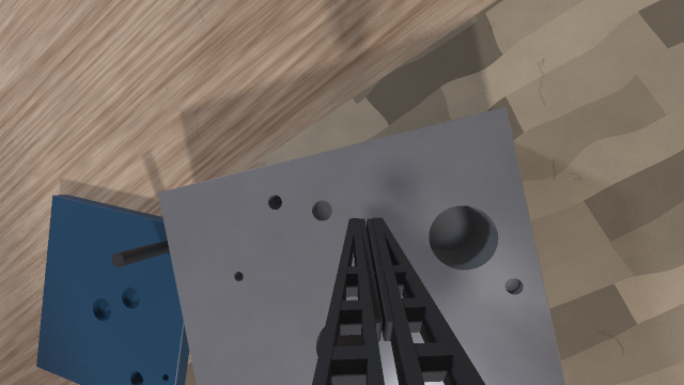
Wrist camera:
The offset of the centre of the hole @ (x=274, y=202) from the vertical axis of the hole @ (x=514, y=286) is 0.117 m.
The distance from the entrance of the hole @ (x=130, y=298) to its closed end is 0.003 m.
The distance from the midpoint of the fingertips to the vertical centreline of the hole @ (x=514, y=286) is 0.068 m.
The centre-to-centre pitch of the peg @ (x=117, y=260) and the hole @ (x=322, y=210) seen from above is 0.124 m.
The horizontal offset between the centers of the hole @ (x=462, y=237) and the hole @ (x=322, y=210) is 0.066 m.
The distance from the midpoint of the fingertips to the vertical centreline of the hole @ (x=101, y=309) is 0.220 m.
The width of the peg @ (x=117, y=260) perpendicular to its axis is 0.009 m.
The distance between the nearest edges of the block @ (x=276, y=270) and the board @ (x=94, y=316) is 0.005 m.
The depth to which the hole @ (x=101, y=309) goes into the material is 0.004 m.
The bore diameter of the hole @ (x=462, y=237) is 0.029 m.
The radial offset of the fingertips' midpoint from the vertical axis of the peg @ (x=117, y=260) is 0.148 m.
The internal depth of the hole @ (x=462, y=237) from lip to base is 0.034 m.
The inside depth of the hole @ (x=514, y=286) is 0.004 m.
